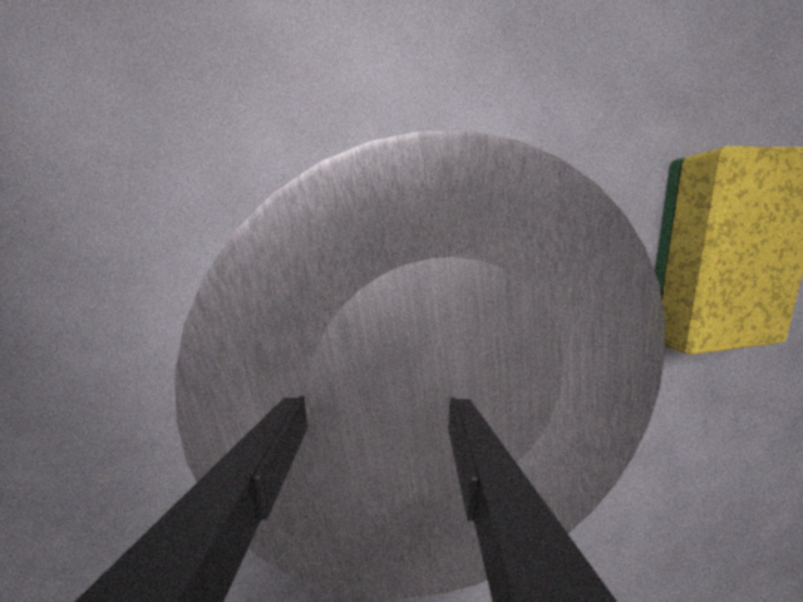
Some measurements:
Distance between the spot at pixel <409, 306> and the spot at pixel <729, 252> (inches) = 6.8
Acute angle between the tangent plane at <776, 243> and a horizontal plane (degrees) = 0
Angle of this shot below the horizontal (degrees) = 75
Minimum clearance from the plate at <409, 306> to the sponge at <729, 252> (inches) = 0.2
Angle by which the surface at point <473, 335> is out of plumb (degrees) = 90
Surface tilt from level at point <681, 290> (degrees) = 90
